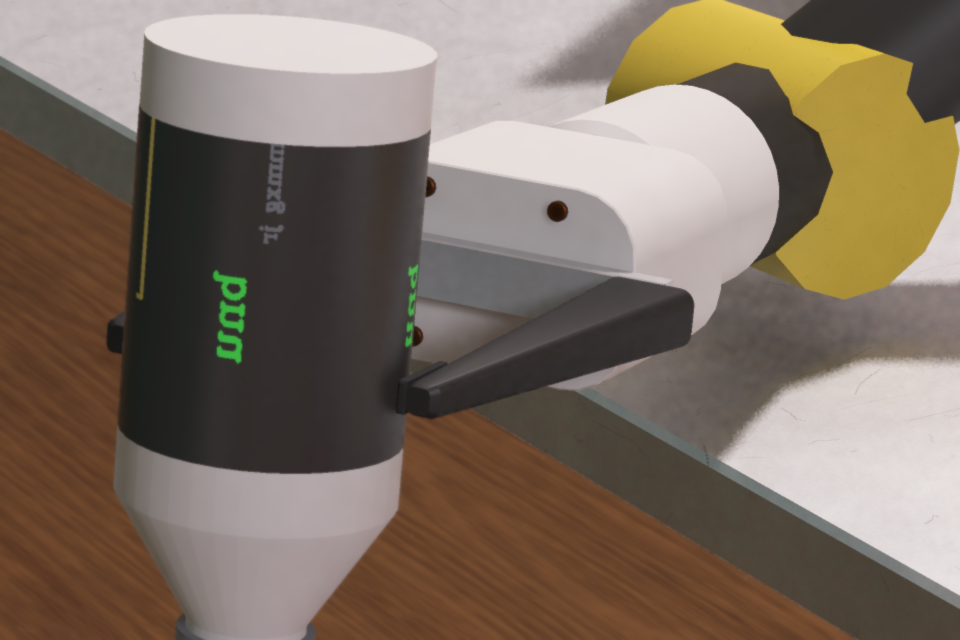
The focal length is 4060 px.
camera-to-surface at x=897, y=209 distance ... 43.9 inches
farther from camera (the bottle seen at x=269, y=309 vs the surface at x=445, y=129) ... The surface at x=445, y=129
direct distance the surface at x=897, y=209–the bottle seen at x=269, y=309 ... 13.1 inches
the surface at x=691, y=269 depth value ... 38.4 inches
